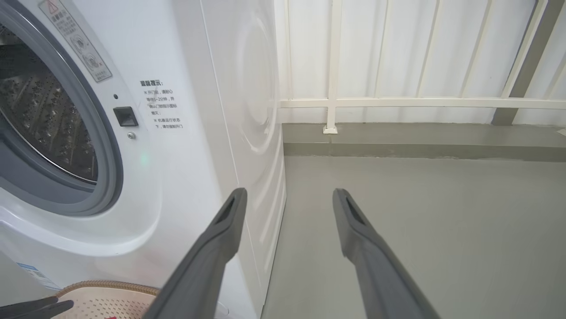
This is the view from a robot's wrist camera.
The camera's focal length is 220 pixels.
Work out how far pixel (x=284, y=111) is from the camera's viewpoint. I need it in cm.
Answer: 128.1 centimetres
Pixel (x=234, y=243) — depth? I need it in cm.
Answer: 8.5 centimetres
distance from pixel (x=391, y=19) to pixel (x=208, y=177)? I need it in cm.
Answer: 118.9 centimetres
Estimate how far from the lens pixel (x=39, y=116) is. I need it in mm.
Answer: 471 millimetres
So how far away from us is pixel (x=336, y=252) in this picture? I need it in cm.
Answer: 63.3 centimetres
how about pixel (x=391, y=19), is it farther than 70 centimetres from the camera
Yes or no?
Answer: yes
